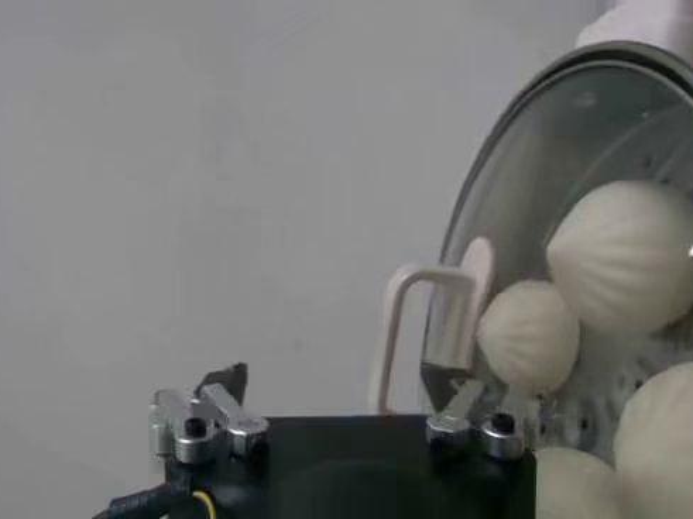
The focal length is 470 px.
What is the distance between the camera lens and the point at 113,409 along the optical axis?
557 mm

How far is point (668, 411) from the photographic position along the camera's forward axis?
172 millimetres

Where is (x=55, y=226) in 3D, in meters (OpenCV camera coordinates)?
(-0.366, -0.042, 0.553)

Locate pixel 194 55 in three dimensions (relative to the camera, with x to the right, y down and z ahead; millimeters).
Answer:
(-193, -256, 570)

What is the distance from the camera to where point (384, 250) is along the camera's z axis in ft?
1.934

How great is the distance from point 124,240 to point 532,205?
1.532 ft

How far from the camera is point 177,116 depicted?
567mm

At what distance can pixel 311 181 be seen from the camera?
22.89 inches

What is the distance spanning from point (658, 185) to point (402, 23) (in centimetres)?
46.1

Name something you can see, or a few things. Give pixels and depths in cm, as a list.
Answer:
- cover (561, 155): 28.7 cm
- steamed baozi (628, 254): 21.9 cm

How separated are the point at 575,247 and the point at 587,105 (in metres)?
0.074

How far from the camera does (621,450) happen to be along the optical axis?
0.185 meters

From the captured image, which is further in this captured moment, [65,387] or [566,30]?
[566,30]

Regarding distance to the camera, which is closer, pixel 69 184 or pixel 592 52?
pixel 592 52

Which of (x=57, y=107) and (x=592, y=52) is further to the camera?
(x=57, y=107)

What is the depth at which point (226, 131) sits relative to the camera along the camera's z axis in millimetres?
572

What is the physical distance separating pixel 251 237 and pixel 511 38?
42.1cm

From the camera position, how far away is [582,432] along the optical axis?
0.932 ft
